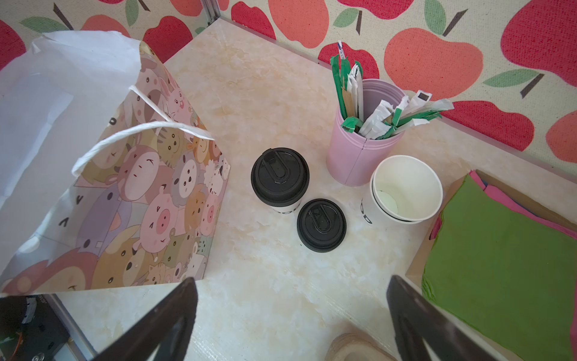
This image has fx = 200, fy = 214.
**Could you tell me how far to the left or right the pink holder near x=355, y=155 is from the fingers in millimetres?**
right by 101 millimeters

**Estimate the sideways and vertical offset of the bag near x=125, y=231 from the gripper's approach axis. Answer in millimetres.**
left by 147 millimeters / down by 38 millimeters

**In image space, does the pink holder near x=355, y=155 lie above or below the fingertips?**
above

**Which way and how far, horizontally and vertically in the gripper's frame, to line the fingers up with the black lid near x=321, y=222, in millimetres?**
right by 57 millimeters / down by 149 millimeters

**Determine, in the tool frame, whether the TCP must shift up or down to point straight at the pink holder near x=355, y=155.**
down

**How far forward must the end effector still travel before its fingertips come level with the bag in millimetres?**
78 millimeters

